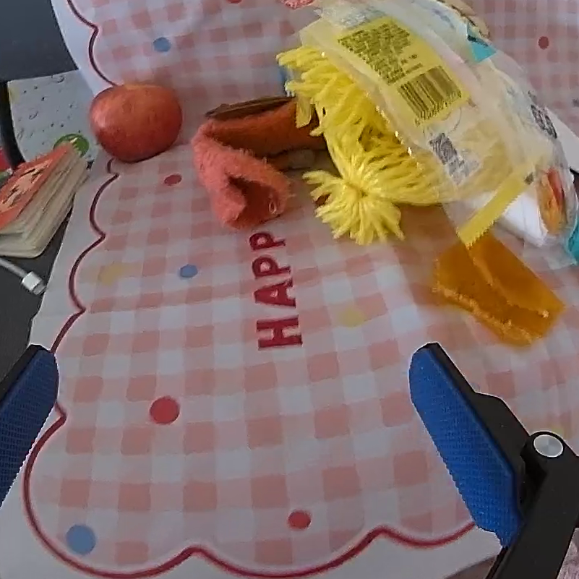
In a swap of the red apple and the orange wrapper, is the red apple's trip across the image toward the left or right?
right
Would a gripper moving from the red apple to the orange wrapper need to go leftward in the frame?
no
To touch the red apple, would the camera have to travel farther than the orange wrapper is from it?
yes
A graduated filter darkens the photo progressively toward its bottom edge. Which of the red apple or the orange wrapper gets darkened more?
the orange wrapper
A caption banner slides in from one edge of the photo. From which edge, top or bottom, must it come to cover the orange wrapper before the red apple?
bottom
